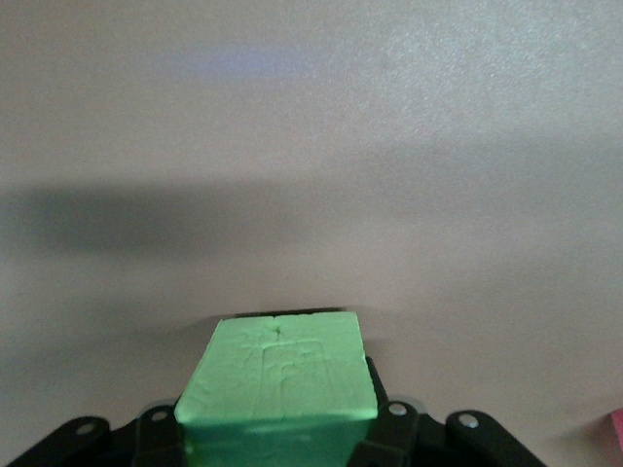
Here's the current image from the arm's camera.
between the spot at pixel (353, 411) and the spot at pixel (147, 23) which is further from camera the spot at pixel (147, 23)
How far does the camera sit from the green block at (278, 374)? 121 mm
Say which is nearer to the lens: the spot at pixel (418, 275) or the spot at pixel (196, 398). the spot at pixel (196, 398)
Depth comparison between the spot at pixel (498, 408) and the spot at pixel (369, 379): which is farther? the spot at pixel (498, 408)
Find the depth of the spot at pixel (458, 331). 173 mm
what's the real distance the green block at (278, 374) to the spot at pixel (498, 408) 128 mm
